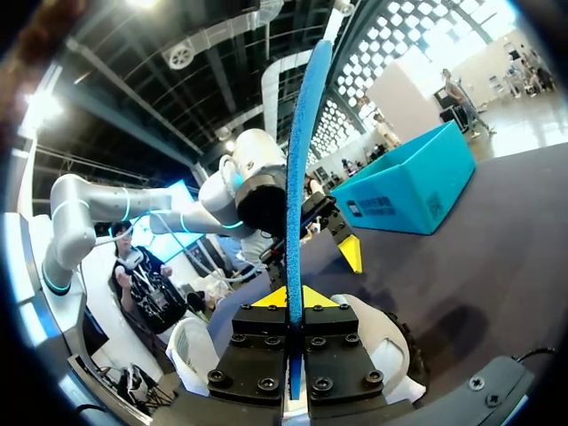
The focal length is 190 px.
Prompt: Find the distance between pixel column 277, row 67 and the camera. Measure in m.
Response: 3.933 meters

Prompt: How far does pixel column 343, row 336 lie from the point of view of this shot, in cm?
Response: 6.7 centimeters

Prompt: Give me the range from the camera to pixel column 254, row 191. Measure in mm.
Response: 210 millimeters

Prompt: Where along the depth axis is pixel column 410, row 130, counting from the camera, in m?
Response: 4.238 meters

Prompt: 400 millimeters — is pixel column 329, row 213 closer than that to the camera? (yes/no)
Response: Yes

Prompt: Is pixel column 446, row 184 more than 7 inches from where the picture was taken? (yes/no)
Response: Yes

